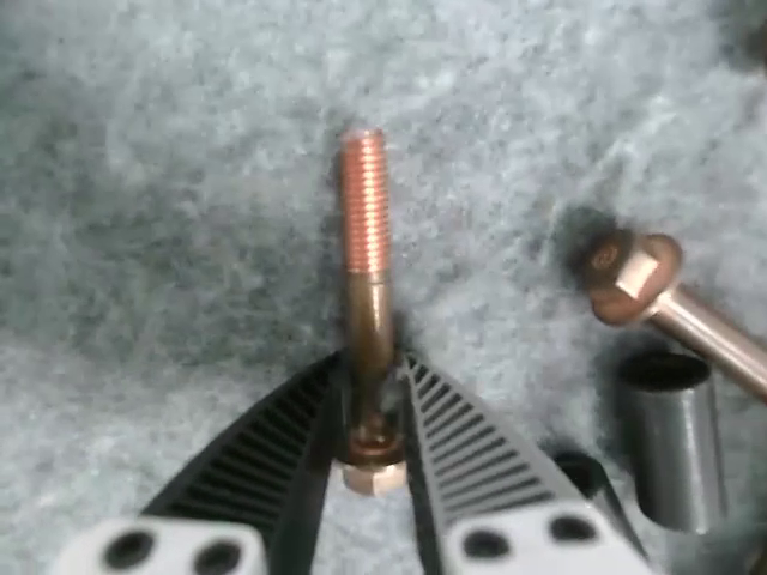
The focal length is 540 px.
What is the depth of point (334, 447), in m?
0.12
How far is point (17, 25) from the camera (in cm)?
9.8
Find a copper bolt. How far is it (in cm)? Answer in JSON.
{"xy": [374, 425], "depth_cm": 11.7}
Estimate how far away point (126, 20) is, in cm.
9.7
